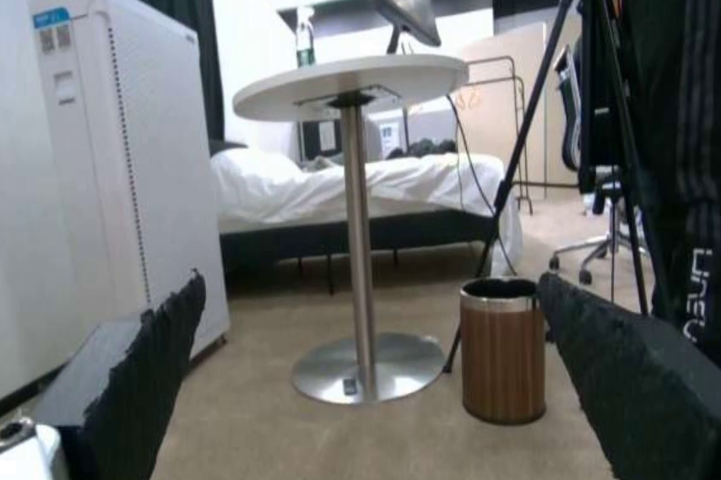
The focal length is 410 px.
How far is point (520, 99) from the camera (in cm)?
507.0
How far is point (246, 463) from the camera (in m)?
1.06
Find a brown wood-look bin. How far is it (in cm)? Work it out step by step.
Position in the image: (501, 315)
Edges: (462, 351), (544, 350)
Apparent span = √((544 - 462)² + (351 - 350)²) = 82 px
Real span ≈ 20.5 cm
Depth = focal length × real span / apparent span = 410 × 20.5 / 82 = 102.5 cm
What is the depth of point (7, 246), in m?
1.50
